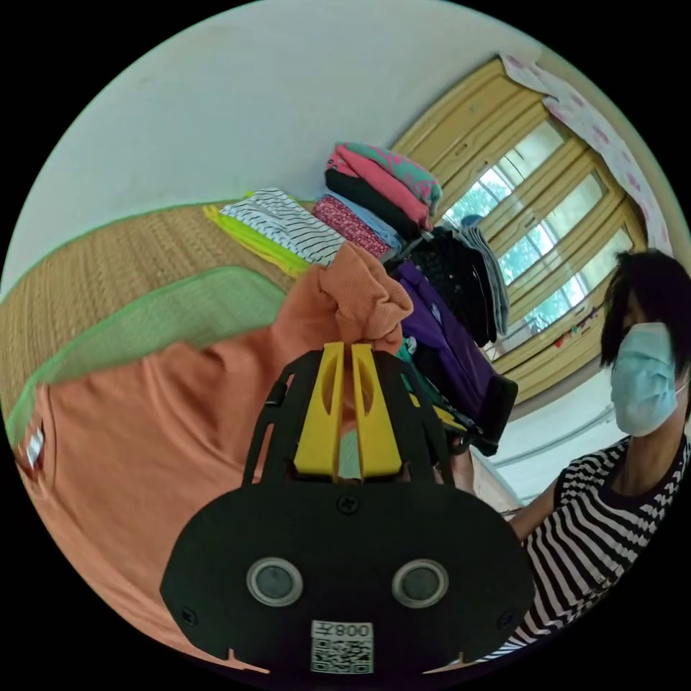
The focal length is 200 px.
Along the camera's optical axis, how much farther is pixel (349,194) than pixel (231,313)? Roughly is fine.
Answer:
How much farther pixel (349,194) is than pixel (231,313) from the camera: 32 centimeters.
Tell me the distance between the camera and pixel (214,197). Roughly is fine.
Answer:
The camera sees pixel (214,197) at a depth of 41 centimeters.
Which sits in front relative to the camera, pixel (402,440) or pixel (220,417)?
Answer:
Comparing pixel (402,440) with pixel (220,417), the nearer to the camera is pixel (402,440).
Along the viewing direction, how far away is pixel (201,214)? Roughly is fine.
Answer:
The camera is separated from pixel (201,214) by 38 centimeters.
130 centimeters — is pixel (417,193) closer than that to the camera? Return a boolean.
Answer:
True
